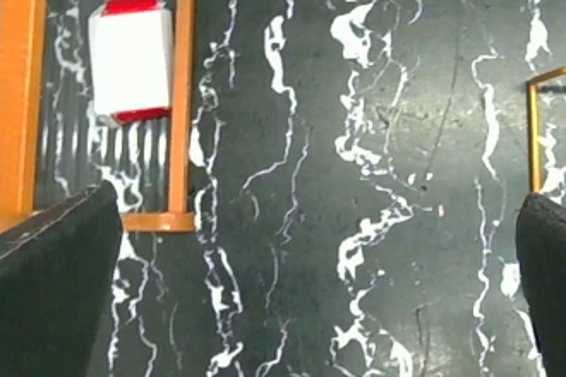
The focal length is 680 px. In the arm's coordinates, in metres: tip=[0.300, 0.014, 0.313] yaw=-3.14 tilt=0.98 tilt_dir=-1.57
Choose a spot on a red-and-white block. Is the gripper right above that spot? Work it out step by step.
Red-and-white block: at (131, 28)
Where the gripper would land: (317, 196)
Offset right in the picture ≈ -0.123 m
Offset up in the picture ≈ 0.107 m
Picture right, in the arm's axes = (cos(yaw), sin(yaw)) = (cos(-3.14), sin(-3.14)) = (-1.000, -0.002)
Picture up, in the arm's axes = (-sin(yaw), cos(yaw)) = (0.002, -1.000)
Move = offset right * picture right + offset up * picture up = -0.123 * (-1.000, -0.002) + 0.107 * (0.002, -1.000) = (0.123, -0.107) m
Goal = tip + move = (0.300, 0.014) + (0.123, -0.107) = (0.423, -0.093) m
Distance to move = sqrt(0.123^2 + (-0.107)^2) = 0.163 m
Lined up (within 0.02 m)? 0.163 >= 0.02, so no
